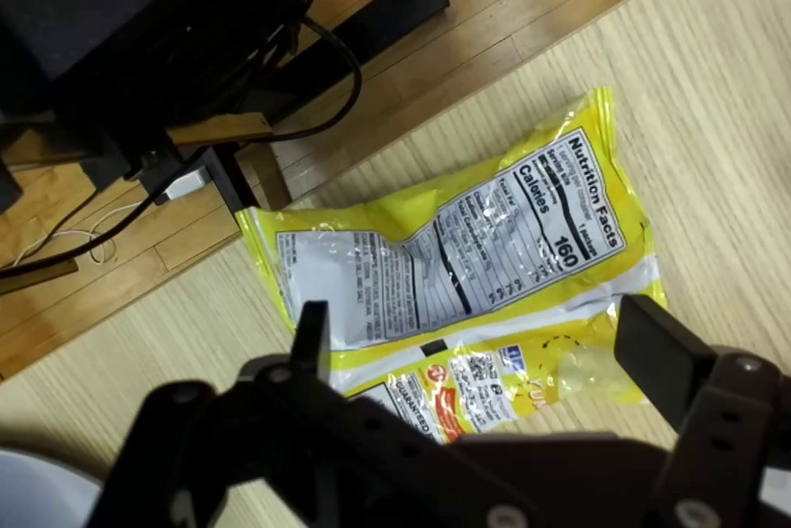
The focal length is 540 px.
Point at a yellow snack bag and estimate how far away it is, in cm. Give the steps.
Position in the image: (515, 242)
Opposite edges: (431, 179), (513, 421)
Apparent size = sqrt((513 - 431)^2 + (421 - 179)^2) = 256 px
Real size ≈ 10.4 cm
Depth = focal length * real size / apparent size = 540 * 10.4 / 256 = 21.9 cm
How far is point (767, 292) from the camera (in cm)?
22.0
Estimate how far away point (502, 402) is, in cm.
21.4
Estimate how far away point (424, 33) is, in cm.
91.2
